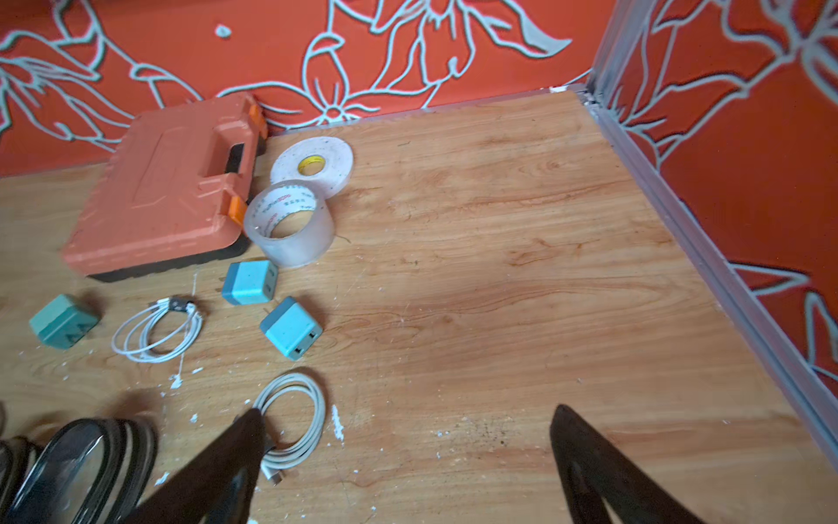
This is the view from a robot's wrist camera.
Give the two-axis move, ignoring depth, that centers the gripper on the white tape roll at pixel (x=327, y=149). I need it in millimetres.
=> 130 mm to the left, 22 mm up.
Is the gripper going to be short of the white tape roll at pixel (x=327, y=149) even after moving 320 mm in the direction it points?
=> Yes.
